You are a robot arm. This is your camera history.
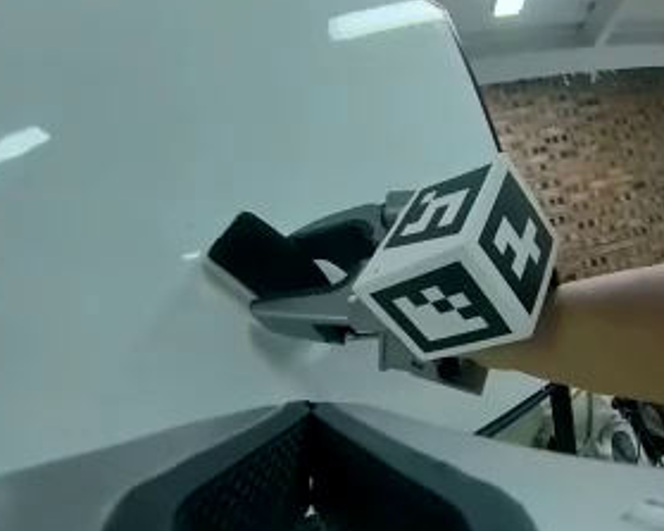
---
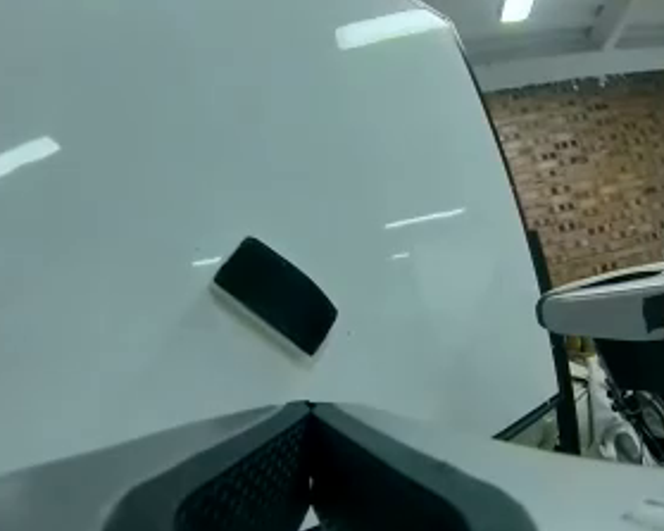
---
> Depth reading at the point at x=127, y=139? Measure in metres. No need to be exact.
Seen from the camera, the point at x=127, y=139 lies at a depth of 0.29 m.
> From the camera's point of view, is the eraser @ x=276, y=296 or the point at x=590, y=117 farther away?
Of the point at x=590, y=117 and the eraser @ x=276, y=296, the one with the larger depth is the point at x=590, y=117.
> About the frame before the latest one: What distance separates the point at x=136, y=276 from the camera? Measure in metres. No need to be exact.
The point at x=136, y=276 lies at roughly 0.26 m from the camera.
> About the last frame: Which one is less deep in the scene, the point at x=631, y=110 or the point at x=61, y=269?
When the point at x=631, y=110 and the point at x=61, y=269 are compared by distance to the camera, the closer is the point at x=61, y=269.
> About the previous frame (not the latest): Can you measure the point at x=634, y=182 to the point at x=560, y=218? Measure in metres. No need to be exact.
The real-world distance between the point at x=634, y=182 and the point at x=560, y=218 is approximately 0.75 m.
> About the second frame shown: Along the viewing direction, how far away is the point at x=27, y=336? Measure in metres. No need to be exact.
The point at x=27, y=336 is at a depth of 0.22 m.
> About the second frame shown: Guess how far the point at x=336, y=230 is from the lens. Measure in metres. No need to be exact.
In camera coordinates, the point at x=336, y=230 has a depth of 0.41 m.
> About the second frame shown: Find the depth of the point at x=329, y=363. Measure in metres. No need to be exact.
Relative to the camera, the point at x=329, y=363 sits at a depth of 0.36 m.
